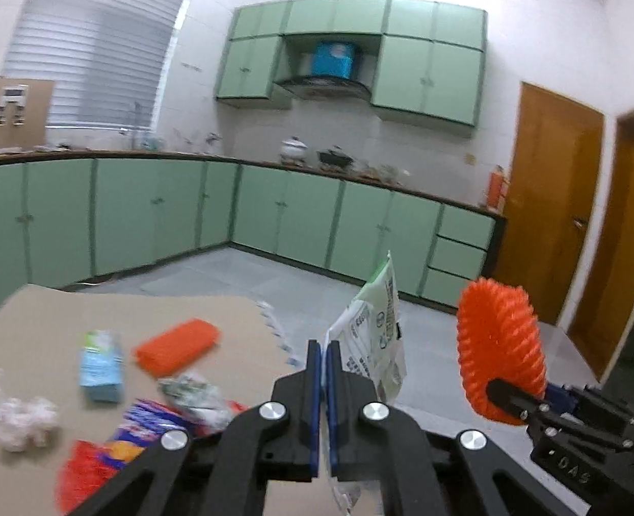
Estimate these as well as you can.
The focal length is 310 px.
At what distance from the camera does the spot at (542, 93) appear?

The spot at (542, 93) is at a depth of 190.0 centimeters.

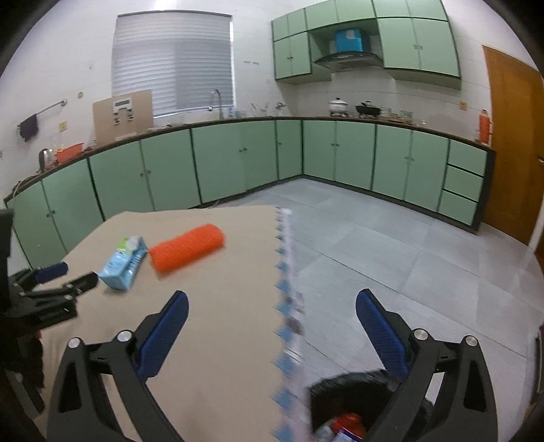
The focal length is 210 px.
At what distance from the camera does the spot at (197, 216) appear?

The spot at (197, 216) is at a depth of 47.2 centimeters.

